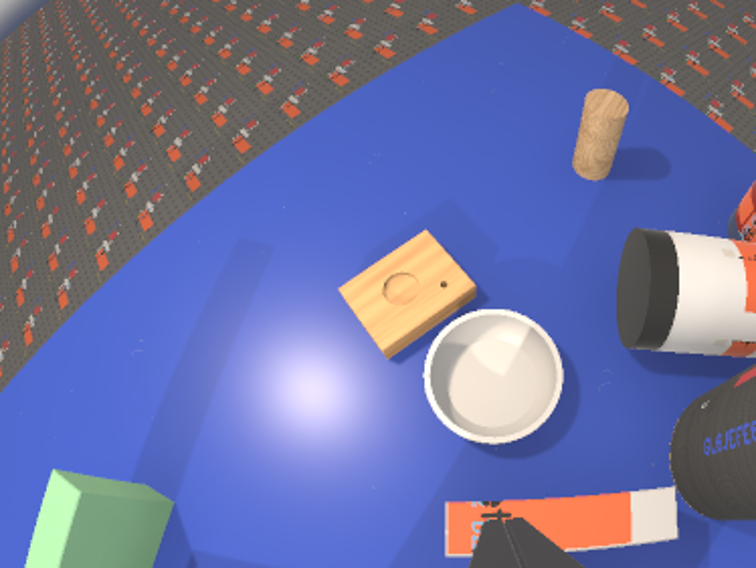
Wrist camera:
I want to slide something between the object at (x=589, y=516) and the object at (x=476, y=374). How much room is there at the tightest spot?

3 cm

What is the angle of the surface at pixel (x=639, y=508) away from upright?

90 degrees

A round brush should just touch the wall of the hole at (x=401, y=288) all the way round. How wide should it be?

2 cm

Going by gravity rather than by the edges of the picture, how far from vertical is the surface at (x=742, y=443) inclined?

0 degrees

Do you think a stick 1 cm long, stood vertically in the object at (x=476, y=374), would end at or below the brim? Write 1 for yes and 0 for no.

1

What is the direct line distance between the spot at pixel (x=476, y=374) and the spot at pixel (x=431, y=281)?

6 cm

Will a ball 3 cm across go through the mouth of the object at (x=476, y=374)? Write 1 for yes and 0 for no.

1

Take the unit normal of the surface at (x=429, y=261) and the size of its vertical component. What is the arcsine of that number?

90 degrees

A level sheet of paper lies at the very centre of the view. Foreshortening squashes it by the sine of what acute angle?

61 degrees

